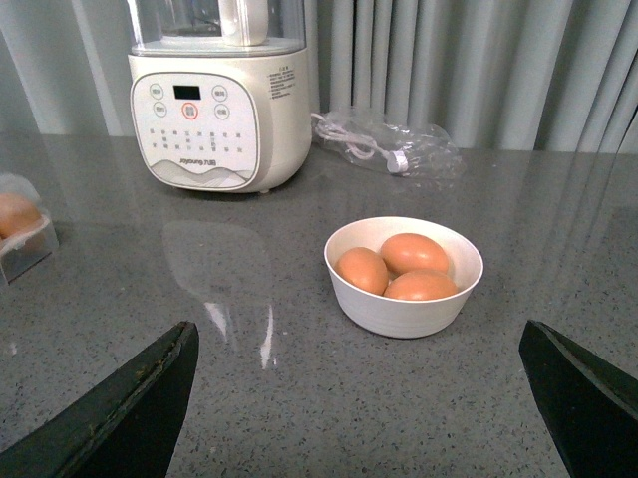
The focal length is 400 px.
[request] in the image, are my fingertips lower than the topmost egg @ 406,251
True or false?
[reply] True
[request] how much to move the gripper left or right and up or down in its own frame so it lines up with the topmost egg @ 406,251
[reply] 6.2 centimetres to the right, 9.8 centimetres down
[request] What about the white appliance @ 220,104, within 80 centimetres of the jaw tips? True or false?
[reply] True
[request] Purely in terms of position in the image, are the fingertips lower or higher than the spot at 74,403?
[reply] Higher
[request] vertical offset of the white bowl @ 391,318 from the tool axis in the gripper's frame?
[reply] 10.9 centimetres down
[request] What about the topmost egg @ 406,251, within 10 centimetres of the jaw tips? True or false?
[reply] False
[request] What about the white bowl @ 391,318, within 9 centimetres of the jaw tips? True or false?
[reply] False
